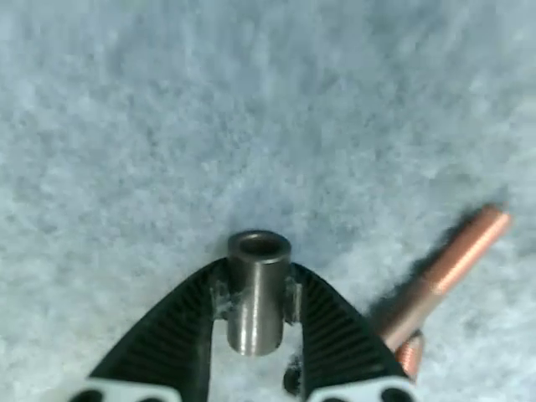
**Looking at the sleeve at (258, 302), how wide is it? In inches, please. Tell me briefly.**
Looks like 0.7 inches.

**Sanity check: how long is the sleeve at (258, 302) really? In inches, please. Tell me briefly.**
Roughly 1.5 inches.

**Estimate depth: the nearby bolt at (448, 268). In inches, please. Answer in a sentence.**
The depth is 4.4 inches.

